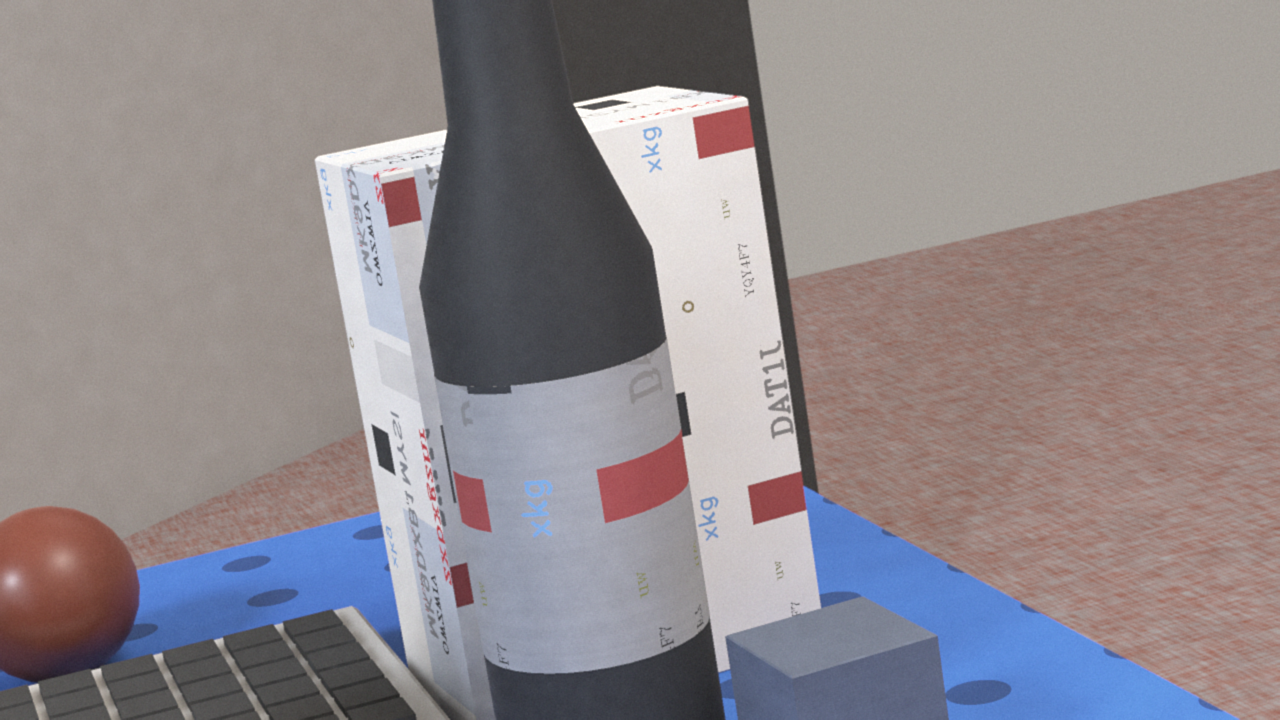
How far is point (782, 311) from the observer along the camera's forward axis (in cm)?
299.8

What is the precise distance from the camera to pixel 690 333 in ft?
2.336

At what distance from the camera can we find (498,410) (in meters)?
0.622

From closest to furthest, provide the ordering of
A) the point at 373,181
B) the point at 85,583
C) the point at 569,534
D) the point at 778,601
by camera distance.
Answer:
the point at 569,534
the point at 373,181
the point at 778,601
the point at 85,583

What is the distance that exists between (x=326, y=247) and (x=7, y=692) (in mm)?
3988

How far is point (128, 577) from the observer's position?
80.8 centimetres

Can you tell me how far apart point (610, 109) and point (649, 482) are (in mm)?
140

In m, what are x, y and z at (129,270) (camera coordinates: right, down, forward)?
(-0.869, -0.152, 4.308)

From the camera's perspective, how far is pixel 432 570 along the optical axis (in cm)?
71.0

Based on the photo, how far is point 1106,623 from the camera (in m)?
3.178

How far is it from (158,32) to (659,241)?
12.435 feet

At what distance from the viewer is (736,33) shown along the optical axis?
2922mm

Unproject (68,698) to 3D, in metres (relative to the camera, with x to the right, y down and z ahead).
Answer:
(-0.169, 0.100, 0.748)

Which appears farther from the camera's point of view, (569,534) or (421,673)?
(421,673)

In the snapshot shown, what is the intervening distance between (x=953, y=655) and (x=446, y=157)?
21.2 centimetres

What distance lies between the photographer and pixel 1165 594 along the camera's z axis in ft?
10.654

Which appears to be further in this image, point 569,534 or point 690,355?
point 690,355

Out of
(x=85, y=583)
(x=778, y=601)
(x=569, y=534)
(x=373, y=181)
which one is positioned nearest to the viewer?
(x=569, y=534)

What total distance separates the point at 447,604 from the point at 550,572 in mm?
83

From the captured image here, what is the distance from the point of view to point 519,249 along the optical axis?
2.011 ft

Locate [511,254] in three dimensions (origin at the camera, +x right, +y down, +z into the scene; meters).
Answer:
(-0.031, -0.026, 0.613)

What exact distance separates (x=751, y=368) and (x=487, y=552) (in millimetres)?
119
